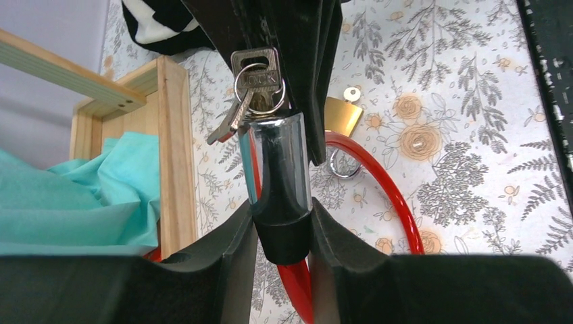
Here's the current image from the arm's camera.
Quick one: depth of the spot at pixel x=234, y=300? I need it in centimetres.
7.2 cm
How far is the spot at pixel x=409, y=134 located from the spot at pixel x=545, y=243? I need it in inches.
5.9 in
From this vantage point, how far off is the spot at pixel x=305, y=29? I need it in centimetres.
9.7 cm
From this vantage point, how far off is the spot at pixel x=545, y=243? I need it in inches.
9.7 in
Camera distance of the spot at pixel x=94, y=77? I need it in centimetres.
43.6 cm
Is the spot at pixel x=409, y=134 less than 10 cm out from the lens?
no
